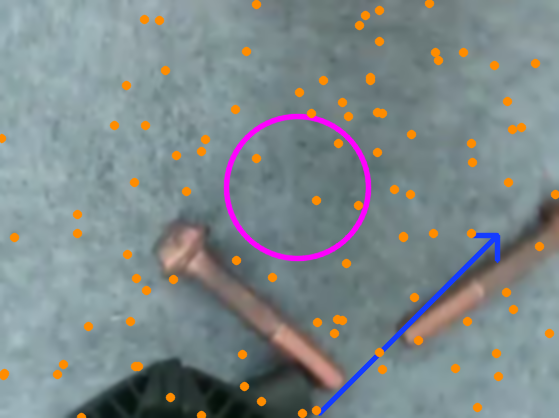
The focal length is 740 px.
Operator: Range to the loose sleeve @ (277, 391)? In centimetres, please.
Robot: 22.3
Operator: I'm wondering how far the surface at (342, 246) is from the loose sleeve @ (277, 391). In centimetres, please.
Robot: 5.3
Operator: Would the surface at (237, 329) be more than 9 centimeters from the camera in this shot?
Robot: Yes.
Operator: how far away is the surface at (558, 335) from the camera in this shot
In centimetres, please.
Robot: 26.3
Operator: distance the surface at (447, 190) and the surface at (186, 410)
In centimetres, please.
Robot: 16.6
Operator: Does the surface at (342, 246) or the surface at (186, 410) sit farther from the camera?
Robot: surface at (342, 246)
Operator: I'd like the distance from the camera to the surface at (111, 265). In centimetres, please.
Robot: 22.4
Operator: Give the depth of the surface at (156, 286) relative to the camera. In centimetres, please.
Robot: 22.7
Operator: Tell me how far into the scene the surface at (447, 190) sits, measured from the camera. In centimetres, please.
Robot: 25.4
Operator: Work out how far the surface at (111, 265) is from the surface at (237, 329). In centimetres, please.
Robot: 4.5
